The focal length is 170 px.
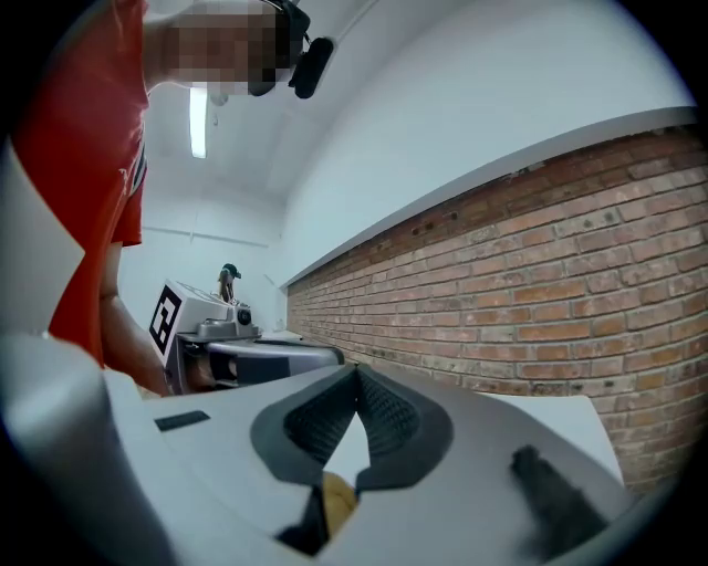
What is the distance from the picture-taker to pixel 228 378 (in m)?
0.11

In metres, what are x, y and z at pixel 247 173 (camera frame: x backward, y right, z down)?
(-2.206, -1.821, -1.838)

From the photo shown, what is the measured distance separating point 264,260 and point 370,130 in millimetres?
2400

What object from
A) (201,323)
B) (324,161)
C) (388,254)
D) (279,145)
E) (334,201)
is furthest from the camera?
(279,145)

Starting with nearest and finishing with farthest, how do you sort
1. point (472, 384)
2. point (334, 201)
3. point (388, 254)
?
point (472, 384) < point (388, 254) < point (334, 201)

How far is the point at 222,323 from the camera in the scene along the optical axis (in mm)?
129

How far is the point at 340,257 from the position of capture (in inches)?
51.99

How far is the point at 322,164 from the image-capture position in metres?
1.56

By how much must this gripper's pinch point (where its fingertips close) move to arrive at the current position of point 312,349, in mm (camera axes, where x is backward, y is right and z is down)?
(-8, -25, -4)

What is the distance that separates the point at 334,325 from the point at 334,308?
0.13m

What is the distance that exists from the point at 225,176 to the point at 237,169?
322 millimetres

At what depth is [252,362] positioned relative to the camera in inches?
3.91

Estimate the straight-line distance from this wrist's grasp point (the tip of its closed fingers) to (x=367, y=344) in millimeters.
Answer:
910

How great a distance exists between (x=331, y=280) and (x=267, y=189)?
2.52 metres

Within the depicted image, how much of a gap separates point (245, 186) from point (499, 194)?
354.8 cm

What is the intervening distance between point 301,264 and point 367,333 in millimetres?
1045

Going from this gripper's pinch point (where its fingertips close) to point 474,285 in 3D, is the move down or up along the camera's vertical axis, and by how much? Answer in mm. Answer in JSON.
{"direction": "up", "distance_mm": 43}

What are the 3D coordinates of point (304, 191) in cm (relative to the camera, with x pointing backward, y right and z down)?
(-193.0, -65.7, -116.2)

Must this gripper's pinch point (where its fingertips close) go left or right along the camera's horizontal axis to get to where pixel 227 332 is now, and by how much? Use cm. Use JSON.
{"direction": "left", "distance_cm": 11.3}

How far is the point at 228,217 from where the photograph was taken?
7.511ft

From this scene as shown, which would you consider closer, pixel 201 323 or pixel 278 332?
pixel 201 323

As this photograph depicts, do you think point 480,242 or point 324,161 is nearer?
point 480,242

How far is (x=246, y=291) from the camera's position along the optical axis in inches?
90.71

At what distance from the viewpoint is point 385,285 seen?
0.90 metres

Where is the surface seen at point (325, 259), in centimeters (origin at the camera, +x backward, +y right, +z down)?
(-131.5, -24.4, -18.9)

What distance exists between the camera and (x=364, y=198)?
2.925 feet
